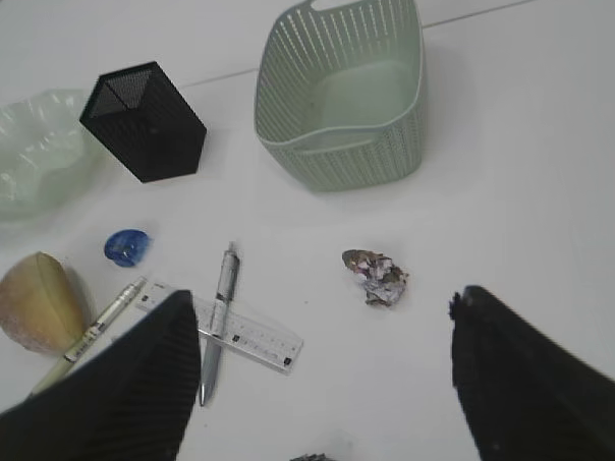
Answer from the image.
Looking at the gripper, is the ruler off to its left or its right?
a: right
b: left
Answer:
b: left
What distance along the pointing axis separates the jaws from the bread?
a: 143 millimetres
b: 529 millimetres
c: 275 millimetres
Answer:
c: 275 millimetres
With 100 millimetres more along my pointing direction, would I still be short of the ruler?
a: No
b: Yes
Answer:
b: Yes
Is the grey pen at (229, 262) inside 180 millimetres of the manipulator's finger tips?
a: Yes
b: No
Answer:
b: No
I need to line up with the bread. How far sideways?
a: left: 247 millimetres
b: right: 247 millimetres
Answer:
a: left: 247 millimetres
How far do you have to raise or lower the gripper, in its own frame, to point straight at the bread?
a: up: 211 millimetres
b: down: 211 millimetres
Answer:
b: down: 211 millimetres
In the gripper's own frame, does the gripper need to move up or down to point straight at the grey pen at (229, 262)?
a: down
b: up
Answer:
a: down
